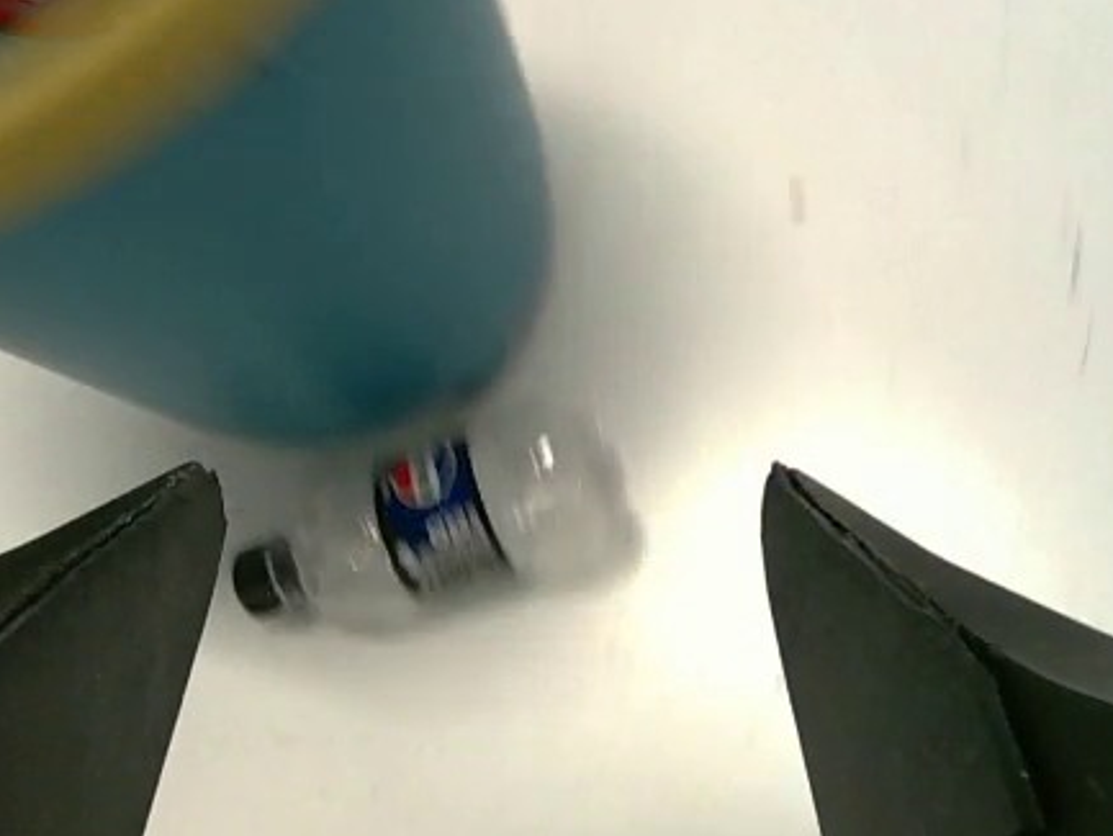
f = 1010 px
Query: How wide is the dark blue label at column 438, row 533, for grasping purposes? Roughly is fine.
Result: 4 centimeters.
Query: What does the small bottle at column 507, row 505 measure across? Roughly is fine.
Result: 6 centimeters.
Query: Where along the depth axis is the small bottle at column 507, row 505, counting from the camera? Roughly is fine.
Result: 36 centimeters.
